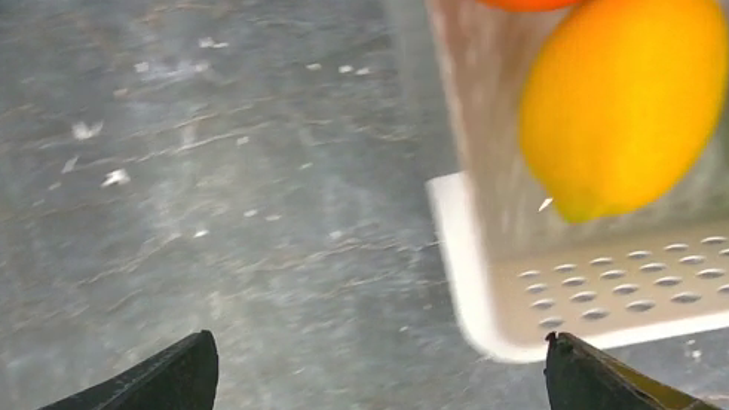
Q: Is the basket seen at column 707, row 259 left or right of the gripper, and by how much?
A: 12.2 centimeters to the right.
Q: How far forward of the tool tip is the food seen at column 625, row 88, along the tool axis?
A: 7.6 centimeters.
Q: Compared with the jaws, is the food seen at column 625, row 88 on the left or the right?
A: Right.
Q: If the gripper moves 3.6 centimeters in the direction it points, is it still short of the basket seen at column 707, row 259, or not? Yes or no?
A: Yes.
